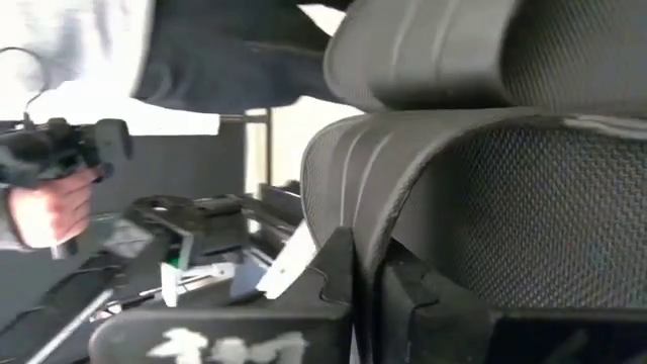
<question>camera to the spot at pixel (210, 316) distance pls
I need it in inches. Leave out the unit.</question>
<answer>1.4</answer>
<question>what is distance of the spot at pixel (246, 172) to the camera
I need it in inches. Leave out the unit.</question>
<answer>82.8</answer>
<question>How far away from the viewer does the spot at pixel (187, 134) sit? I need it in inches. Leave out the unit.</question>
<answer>75.1</answer>
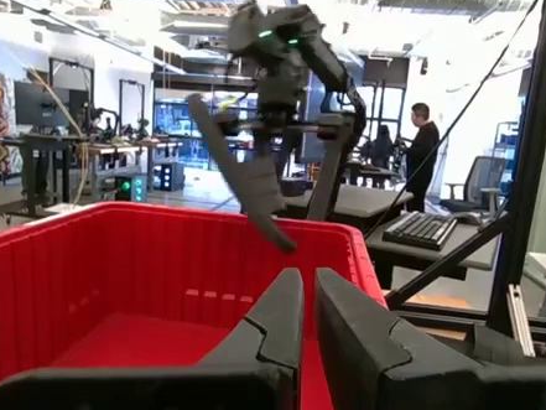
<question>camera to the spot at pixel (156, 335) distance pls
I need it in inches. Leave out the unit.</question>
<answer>24.3</answer>
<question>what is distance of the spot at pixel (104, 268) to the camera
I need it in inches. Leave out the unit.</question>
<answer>25.3</answer>
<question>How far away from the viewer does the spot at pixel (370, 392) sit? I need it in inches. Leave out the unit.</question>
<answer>2.5</answer>
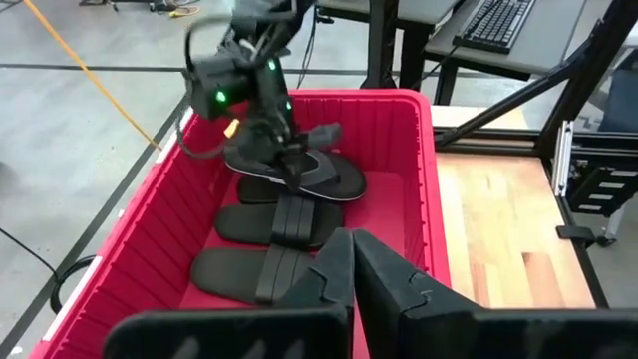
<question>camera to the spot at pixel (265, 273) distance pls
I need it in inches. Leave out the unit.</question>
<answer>20.6</answer>
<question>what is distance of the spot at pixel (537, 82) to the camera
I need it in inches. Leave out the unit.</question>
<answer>24.4</answer>
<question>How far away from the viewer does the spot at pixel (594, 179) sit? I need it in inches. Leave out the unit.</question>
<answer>29.3</answer>
